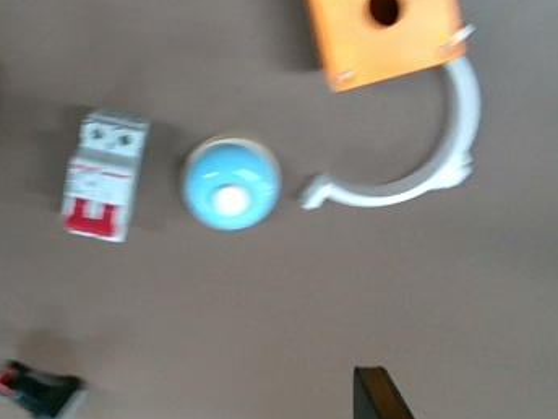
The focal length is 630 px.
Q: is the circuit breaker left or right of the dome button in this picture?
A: Left.
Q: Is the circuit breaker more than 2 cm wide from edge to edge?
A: Yes.
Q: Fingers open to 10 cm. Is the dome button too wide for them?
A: No.
